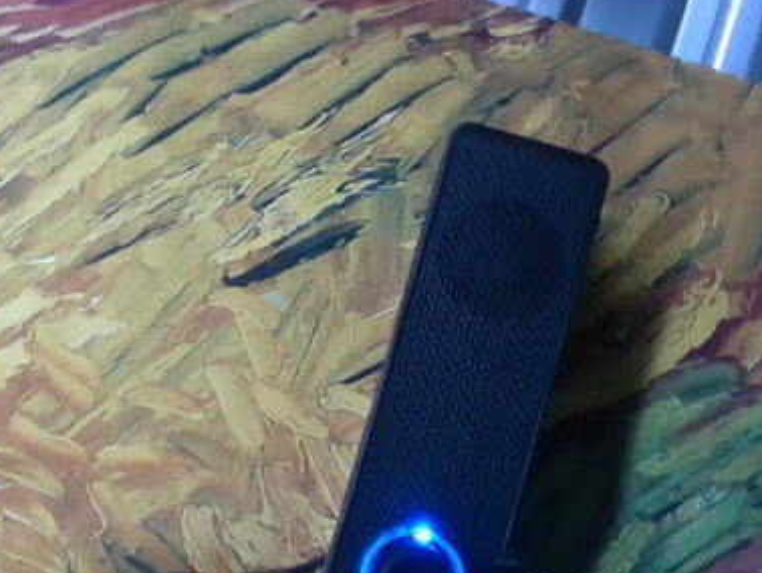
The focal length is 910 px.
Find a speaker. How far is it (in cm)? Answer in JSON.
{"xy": [498, 271], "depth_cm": 31.3}
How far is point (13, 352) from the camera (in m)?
0.38
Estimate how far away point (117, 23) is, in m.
0.39
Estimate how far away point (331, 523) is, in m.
0.37
